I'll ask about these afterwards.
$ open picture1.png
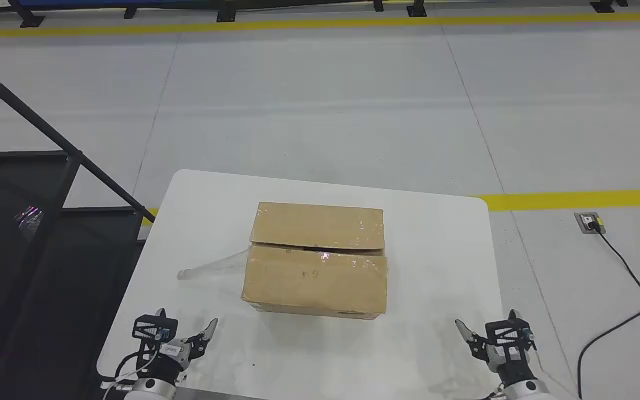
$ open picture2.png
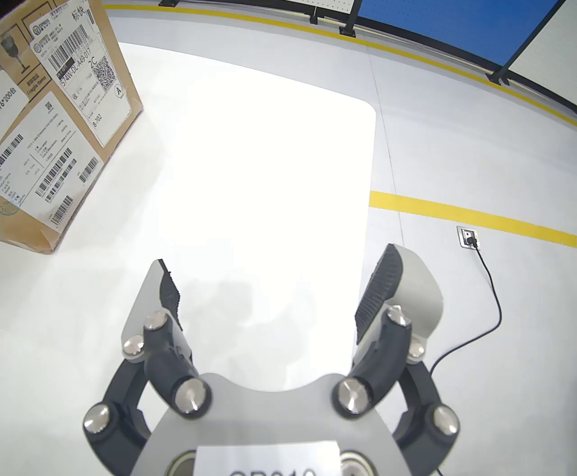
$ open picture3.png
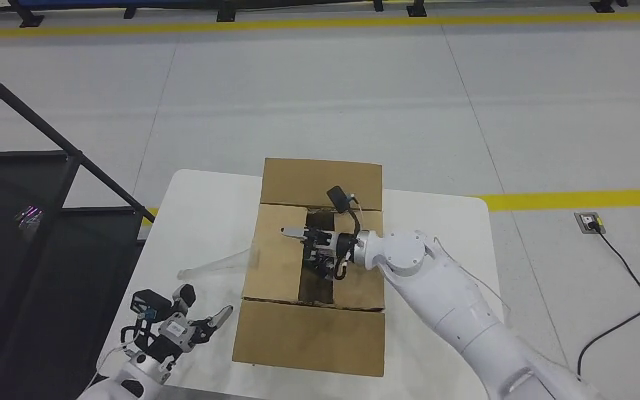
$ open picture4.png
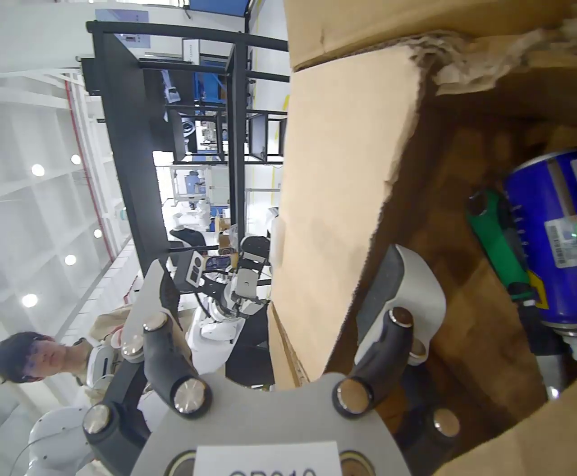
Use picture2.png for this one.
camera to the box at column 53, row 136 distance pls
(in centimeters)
18.9
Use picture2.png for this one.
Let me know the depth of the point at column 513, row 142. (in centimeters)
151.7
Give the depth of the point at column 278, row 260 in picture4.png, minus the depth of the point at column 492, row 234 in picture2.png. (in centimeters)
-86.0
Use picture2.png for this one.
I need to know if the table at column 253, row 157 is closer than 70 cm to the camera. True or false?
true
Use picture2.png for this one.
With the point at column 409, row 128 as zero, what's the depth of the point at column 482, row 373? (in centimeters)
-62.1
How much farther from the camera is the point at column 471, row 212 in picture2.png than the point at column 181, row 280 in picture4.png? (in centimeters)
79.9
